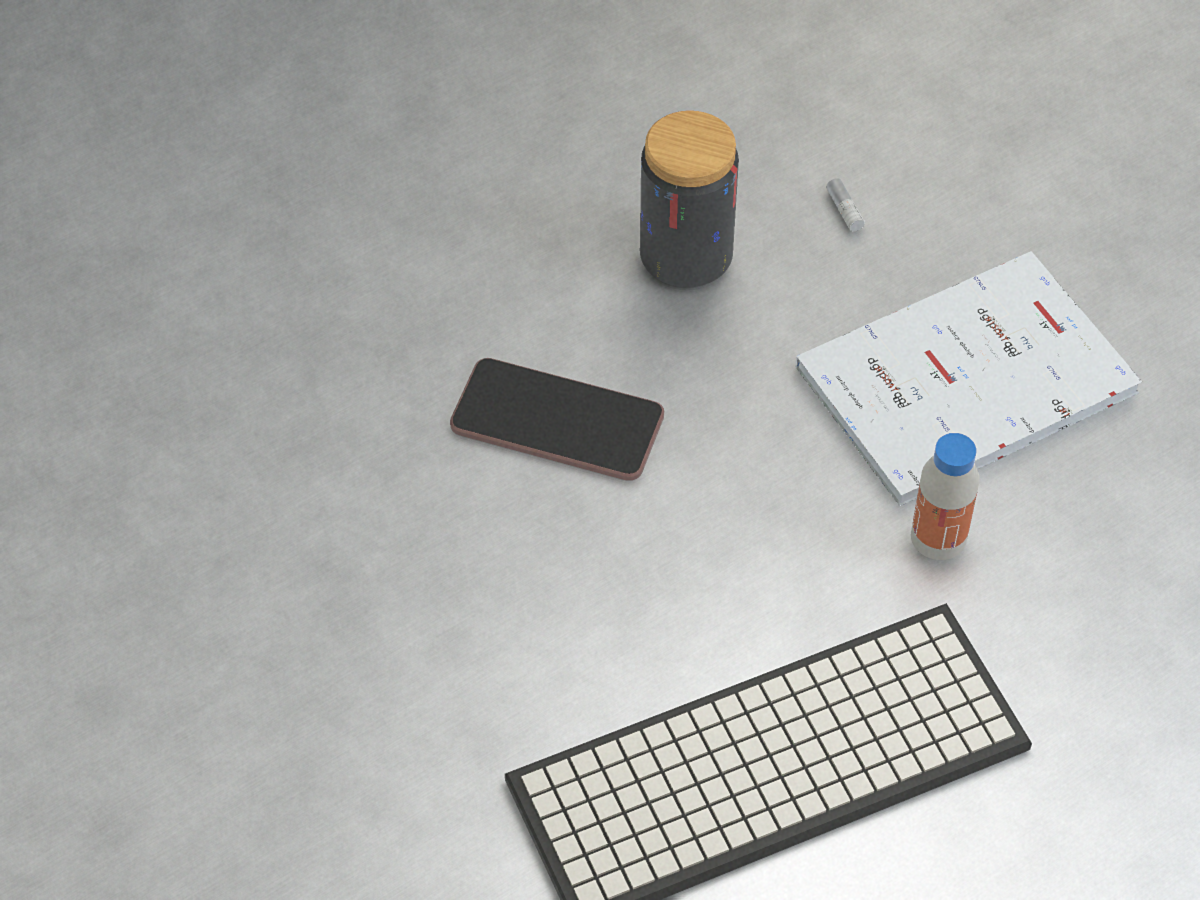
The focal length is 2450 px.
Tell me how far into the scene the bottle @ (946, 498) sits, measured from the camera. Looks like 1.81 meters.
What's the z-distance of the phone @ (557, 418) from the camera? Somewhere near 1.94 meters.
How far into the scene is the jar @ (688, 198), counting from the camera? I'd estimate 1.93 meters.
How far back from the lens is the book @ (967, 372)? 1.96 meters or so.
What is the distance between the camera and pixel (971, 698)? Its depth is about 1.78 meters.
